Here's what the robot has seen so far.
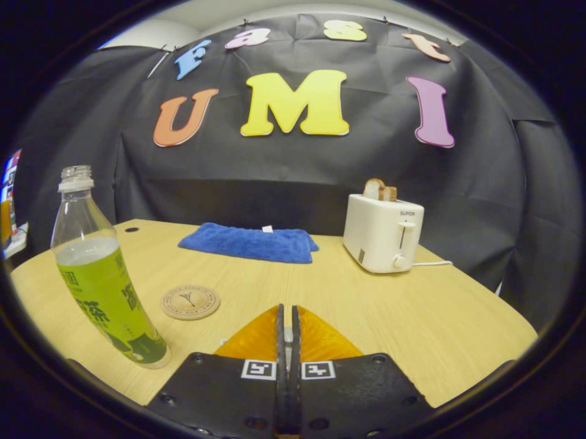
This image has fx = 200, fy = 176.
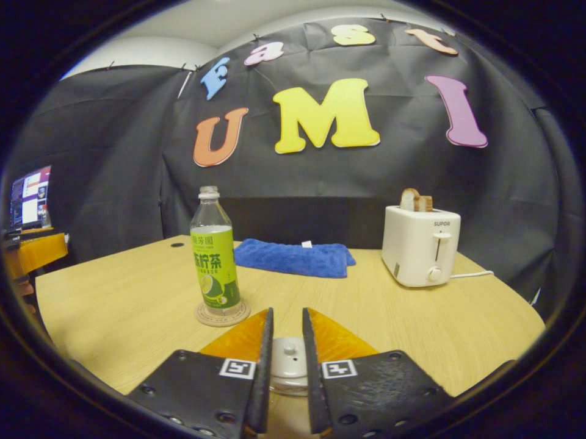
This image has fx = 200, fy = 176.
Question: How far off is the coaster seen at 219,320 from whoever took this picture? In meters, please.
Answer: around 0.232 m

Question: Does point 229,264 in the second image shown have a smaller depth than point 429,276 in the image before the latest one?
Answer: yes

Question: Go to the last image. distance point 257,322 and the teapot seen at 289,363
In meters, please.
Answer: around 0.046 m

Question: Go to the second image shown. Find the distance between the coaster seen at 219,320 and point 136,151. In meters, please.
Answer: around 1.068 m

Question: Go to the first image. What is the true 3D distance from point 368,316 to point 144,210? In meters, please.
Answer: around 0.946 m

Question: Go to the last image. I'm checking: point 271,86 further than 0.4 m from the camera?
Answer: yes

